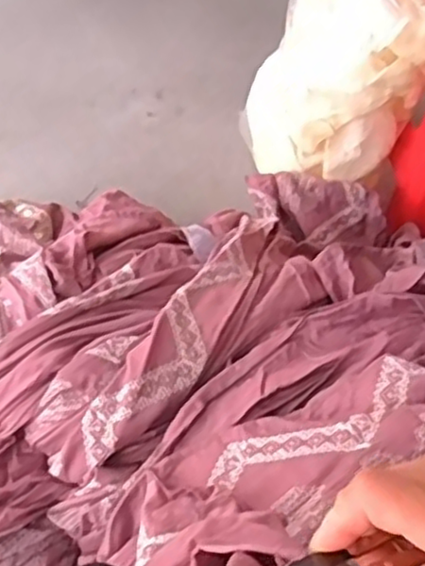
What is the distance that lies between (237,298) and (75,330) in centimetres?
15.8

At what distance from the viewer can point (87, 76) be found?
1.224 m

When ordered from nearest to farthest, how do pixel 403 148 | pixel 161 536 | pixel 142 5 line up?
1. pixel 161 536
2. pixel 403 148
3. pixel 142 5

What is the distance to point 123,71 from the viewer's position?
1245mm

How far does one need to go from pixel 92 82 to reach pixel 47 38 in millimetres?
143

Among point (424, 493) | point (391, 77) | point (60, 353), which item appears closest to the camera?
point (424, 493)

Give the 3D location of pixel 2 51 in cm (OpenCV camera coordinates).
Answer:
(-37.2, -41.1, 124.8)

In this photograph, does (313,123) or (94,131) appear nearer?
(313,123)

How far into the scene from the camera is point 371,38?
32.82 inches

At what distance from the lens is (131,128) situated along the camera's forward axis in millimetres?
1171

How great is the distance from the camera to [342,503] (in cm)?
27.2

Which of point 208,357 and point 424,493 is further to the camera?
point 208,357

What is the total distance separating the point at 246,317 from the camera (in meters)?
0.673

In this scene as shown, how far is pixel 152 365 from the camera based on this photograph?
617 millimetres

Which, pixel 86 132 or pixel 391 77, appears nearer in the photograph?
pixel 391 77

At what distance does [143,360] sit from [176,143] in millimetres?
629

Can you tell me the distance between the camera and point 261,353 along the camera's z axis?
0.634 m

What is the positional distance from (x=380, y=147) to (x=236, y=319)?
1.316ft

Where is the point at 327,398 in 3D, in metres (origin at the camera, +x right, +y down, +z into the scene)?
(0.094, 0.094, 0.581)

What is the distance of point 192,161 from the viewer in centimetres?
114.6

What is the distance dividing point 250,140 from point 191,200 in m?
0.131

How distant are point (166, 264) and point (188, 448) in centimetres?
23.1

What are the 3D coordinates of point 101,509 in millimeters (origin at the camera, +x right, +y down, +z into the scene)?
(-92, 187, 603)
